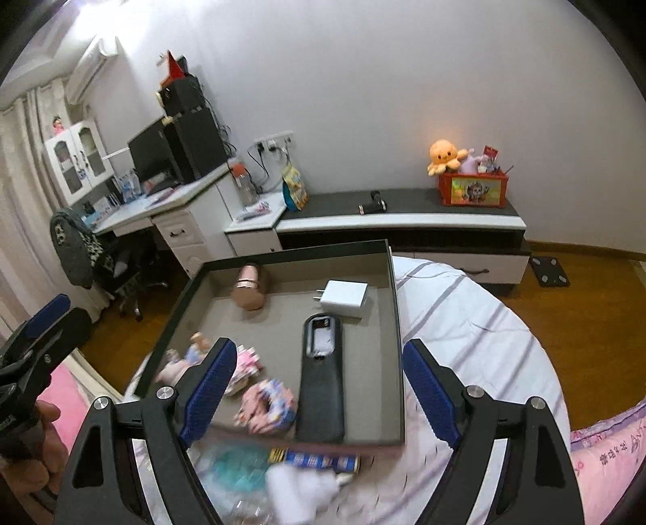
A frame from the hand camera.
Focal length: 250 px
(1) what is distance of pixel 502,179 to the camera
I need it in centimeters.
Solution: 81.9 cm, roughly.
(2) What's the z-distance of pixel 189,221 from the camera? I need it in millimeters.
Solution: Roughly 1041 mm.
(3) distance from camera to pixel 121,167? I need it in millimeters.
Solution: Maybe 1567 mm.
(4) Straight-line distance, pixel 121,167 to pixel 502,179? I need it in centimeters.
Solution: The distance is about 276.8 cm.
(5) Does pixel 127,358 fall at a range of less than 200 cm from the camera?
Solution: yes
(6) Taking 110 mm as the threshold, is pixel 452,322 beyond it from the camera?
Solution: yes
